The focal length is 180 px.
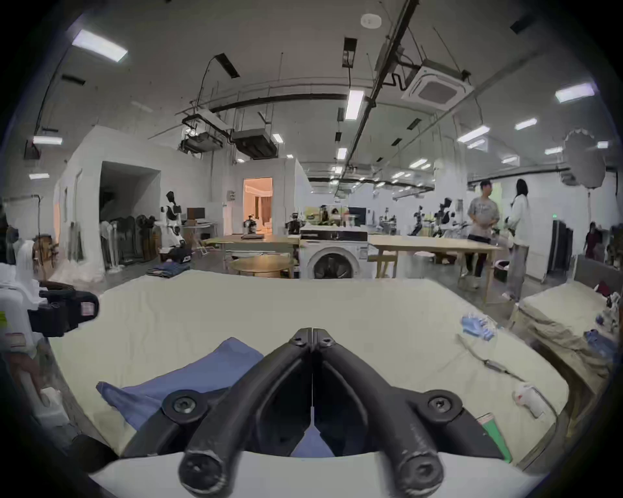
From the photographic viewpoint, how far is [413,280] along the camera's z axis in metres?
1.08

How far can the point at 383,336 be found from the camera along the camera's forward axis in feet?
1.76

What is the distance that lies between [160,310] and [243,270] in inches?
45.40

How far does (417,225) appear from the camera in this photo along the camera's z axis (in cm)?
586.5

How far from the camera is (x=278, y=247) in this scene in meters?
1.63

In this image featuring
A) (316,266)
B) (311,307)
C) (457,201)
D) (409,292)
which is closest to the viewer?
(311,307)

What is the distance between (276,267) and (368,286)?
1104mm

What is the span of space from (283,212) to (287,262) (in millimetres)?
4633

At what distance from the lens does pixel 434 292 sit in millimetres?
872

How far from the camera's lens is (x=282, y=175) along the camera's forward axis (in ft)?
20.24

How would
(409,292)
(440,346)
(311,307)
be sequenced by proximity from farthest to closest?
(409,292) > (311,307) > (440,346)

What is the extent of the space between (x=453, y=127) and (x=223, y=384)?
832.8 cm

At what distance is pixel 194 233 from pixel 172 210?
1.22m

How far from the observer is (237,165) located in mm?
6140

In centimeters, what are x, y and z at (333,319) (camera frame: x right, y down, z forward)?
(8.1, 26.7, 66.3)

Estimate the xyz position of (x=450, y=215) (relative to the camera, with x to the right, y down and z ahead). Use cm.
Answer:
(308.0, -75.5, 329.4)

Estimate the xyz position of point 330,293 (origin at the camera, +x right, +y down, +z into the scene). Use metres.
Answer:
(0.098, 0.226, 0.922)

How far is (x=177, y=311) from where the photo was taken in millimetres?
609

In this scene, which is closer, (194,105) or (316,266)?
(316,266)

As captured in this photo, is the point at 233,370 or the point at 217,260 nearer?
the point at 233,370

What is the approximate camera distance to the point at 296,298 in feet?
2.80

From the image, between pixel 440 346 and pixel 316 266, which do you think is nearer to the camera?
pixel 440 346

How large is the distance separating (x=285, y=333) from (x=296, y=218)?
2.55 m
